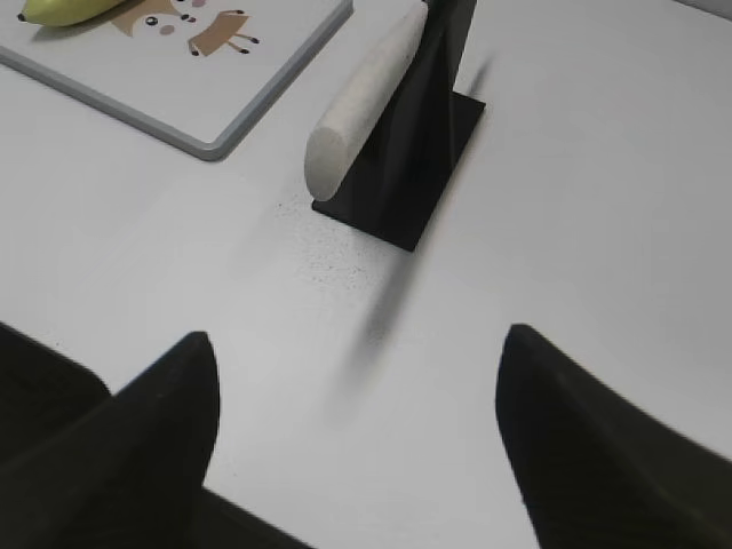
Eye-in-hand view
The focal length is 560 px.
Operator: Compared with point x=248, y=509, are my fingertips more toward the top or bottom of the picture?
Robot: The fingertips are nearer the top of the picture than point x=248, y=509.
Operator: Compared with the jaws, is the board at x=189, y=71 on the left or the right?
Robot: Left, as far as I can tell.
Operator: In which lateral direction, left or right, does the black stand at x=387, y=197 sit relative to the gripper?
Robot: The answer is right.
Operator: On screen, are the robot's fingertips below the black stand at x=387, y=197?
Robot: Yes.
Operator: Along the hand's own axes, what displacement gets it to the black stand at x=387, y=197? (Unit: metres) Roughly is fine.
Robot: It's 0.02 m right, 0.05 m down and 0.25 m forward.
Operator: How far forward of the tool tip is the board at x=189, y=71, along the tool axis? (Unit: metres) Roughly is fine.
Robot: Around 0.37 m to go.
